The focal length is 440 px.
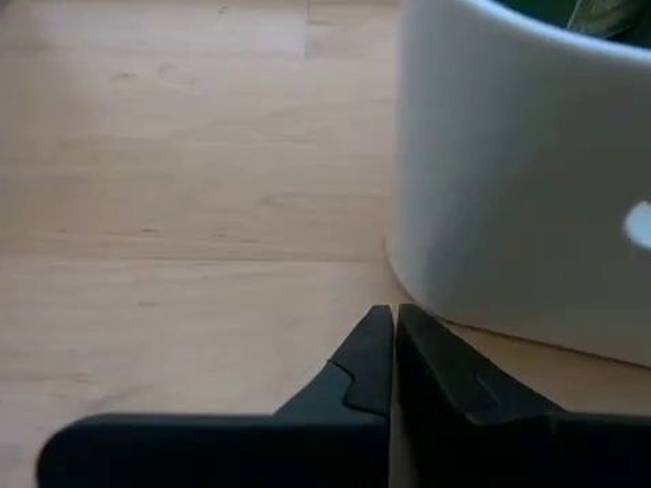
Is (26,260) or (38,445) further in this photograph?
(26,260)

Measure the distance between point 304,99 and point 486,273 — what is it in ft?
0.34

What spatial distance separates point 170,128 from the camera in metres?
0.16

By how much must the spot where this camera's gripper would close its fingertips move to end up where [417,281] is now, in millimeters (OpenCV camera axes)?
(6, -9, 1)

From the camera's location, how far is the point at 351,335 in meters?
0.09

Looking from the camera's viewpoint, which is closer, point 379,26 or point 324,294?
point 324,294

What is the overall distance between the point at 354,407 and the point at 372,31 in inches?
6.95

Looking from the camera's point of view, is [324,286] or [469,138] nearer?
[469,138]

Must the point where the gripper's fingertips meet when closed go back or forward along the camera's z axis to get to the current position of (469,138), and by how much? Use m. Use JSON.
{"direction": "back", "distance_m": 0.036}

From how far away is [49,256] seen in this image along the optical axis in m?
0.13

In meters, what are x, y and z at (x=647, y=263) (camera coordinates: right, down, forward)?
(0.061, 0.004, 0.079)

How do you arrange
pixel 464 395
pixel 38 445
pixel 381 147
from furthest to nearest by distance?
1. pixel 381 147
2. pixel 38 445
3. pixel 464 395

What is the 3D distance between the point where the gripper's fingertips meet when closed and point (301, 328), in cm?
2.5

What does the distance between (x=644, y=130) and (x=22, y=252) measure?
0.15 metres

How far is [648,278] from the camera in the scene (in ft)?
0.27

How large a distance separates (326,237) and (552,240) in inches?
2.63

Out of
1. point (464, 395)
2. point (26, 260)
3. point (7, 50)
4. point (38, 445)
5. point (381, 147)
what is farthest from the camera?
point (7, 50)

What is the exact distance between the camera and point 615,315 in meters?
0.09

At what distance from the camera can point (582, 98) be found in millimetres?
59

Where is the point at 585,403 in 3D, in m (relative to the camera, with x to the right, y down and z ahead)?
(0.063, 0.039, 0.102)

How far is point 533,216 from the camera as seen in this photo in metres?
0.08

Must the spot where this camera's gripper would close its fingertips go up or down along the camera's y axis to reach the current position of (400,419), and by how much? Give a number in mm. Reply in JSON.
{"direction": "down", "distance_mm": 19}

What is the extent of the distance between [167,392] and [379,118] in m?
0.11

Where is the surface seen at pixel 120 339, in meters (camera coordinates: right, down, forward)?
(-0.052, 0.024, 0.115)

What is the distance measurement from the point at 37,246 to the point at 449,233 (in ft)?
0.38

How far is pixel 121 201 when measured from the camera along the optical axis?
0.14 meters

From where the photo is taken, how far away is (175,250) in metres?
0.13
